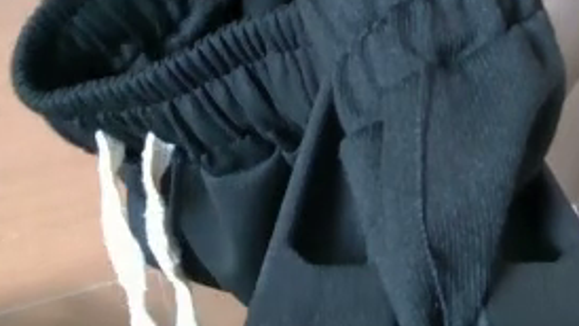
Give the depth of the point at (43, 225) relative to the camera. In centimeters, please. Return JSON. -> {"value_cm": 126.0}
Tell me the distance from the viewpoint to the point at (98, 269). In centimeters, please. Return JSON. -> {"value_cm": 124.0}
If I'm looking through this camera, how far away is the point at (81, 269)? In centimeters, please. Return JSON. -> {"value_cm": 124.4}
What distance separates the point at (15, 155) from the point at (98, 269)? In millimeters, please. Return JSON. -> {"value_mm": 278}
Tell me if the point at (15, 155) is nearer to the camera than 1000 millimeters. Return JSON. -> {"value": false}
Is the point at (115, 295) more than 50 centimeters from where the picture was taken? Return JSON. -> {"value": true}
